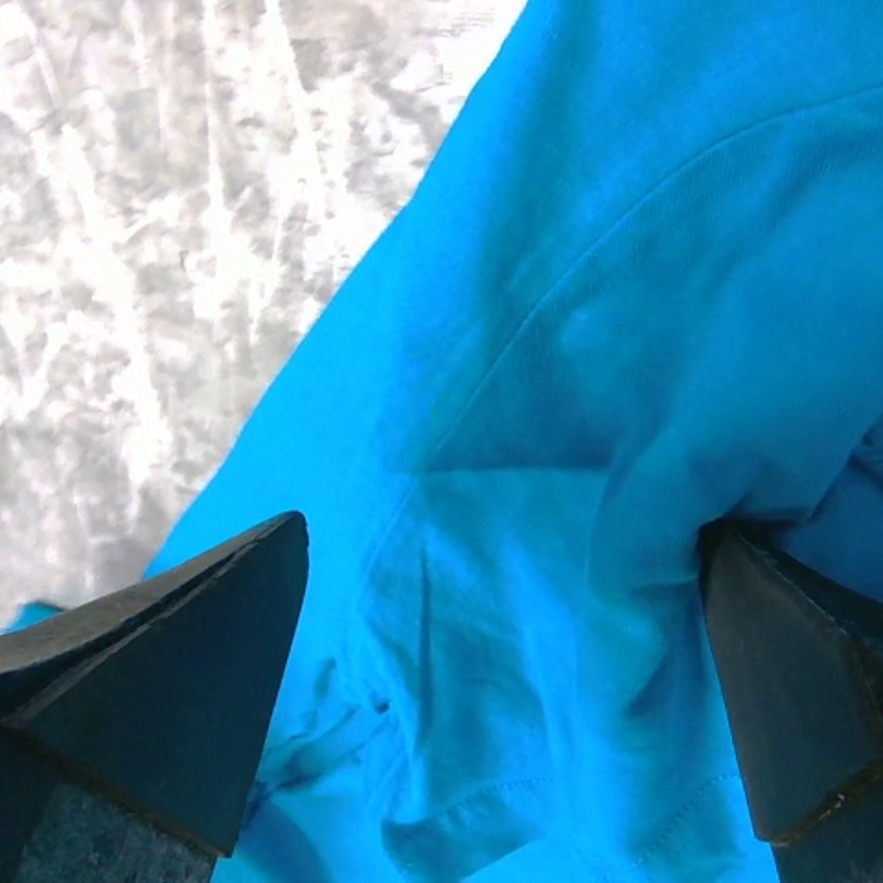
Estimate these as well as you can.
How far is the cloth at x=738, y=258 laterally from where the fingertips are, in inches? right by 1.6 inches
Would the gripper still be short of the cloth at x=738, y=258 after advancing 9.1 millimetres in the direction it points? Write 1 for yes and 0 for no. 1
